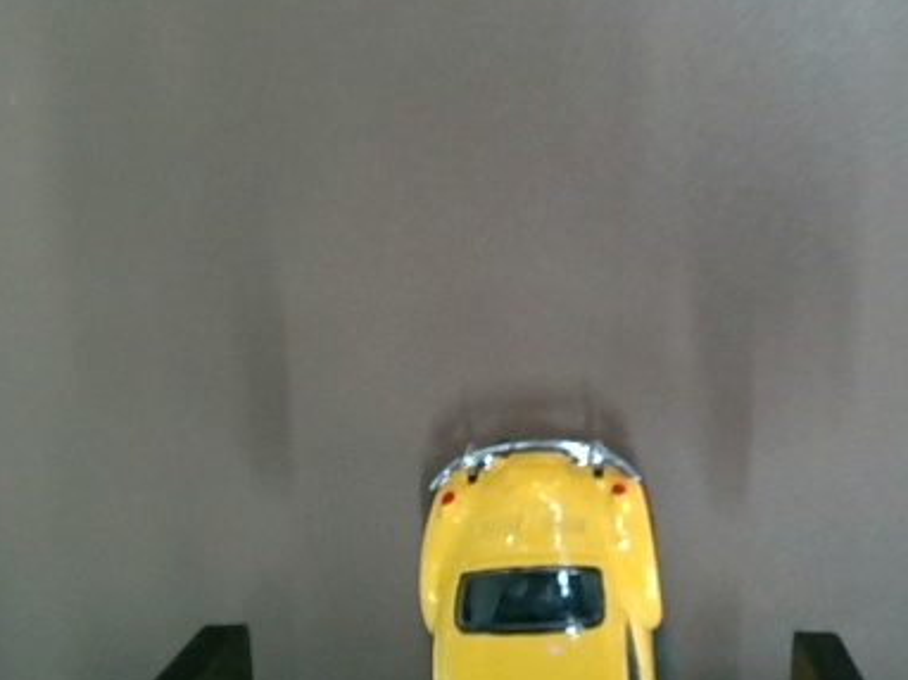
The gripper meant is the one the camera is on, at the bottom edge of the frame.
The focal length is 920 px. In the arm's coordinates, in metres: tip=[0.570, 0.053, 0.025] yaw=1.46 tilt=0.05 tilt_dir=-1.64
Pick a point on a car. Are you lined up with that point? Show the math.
Car: pixel (540, 562)
Going straight down, the gripper lands at: (530, 652)
Gap right in the picture ~ 0.002 m
Gap up in the picture ~ 0.016 m
Picture right, in the arm's axes = (cos(yaw), sin(yaw)) = (cos(1.46), sin(1.46)) = (0.111, 0.994)
Picture up, in the arm's axes = (-sin(yaw), cos(yaw)) = (-0.994, 0.111)
Move = gap right * picture right + gap up * picture up = 0.002 * (0.111, 0.994) + 0.016 * (-0.994, 0.111) = (-0.016, 0.004) m
New position = tip + move = (0.570, 0.053) + (-0.016, 0.004) = (0.554, 0.057) m
Length of the move = sqrt((-0.016)**2 + 0.004**2) = 0.016 m
Lined up (within 0.02 m)? 0.016 < 0.02, so yes
